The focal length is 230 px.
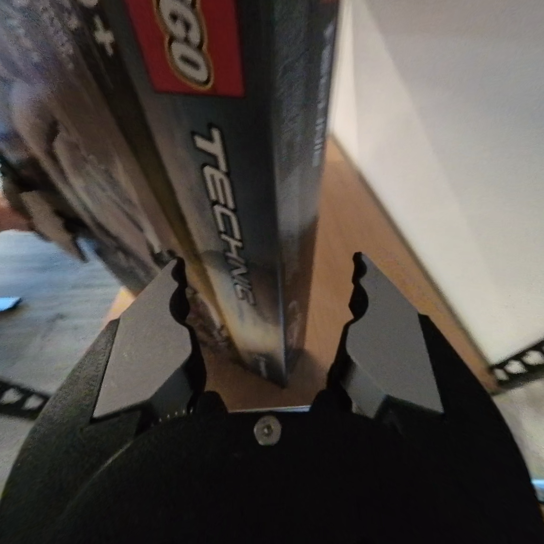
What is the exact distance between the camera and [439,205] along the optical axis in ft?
1.36

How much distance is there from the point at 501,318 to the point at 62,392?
1.464ft

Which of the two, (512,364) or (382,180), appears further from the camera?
(382,180)

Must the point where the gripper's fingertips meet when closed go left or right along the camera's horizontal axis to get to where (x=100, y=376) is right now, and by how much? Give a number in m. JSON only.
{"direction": "left", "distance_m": 0.047}

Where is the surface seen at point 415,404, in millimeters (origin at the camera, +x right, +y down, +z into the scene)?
(37, 34, 59)

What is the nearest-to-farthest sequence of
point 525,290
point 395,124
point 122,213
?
point 122,213 < point 525,290 < point 395,124

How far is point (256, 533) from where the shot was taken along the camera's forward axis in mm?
38

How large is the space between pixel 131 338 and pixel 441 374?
97 millimetres

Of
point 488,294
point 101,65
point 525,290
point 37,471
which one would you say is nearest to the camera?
point 37,471

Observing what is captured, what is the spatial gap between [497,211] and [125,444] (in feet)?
1.45

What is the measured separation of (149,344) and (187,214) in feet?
0.26

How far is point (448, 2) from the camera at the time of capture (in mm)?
364

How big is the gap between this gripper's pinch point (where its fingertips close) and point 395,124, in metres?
0.59

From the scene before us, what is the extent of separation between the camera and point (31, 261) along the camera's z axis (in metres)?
1.56

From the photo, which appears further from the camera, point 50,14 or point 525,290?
point 525,290

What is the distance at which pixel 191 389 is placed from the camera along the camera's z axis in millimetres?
72

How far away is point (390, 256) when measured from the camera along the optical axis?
483mm

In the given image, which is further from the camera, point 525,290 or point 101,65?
point 525,290

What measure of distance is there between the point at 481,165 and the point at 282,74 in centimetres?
40.5

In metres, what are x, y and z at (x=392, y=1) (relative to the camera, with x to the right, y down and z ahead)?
(0.274, -0.615, 0.520)

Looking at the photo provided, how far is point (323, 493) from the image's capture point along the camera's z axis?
0.04 m

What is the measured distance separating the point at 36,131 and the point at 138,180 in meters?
0.09

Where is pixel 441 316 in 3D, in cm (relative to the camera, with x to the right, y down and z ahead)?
(28.4, 7.5, 38.4)

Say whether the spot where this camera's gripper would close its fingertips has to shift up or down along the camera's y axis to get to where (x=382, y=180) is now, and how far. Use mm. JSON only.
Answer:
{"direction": "up", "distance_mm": 237}

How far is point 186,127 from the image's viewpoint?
91 mm

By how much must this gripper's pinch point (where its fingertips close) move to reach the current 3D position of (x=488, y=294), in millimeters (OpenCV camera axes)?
(313, 46, 175)

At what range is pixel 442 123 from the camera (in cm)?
39.5
